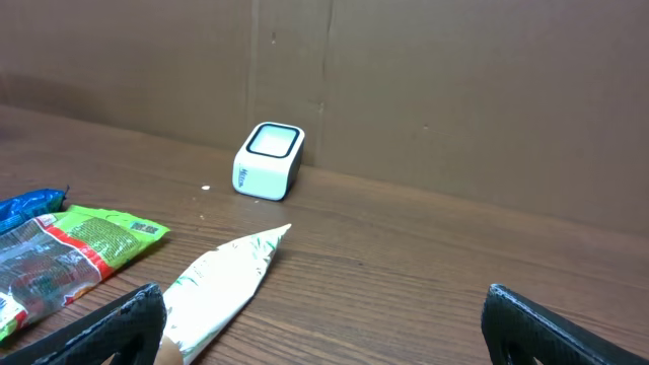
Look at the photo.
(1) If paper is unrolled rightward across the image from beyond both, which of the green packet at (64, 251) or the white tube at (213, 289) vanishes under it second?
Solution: The white tube
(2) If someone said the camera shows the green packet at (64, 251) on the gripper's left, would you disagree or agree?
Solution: Agree
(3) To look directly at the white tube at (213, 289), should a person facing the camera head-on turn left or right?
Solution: Right
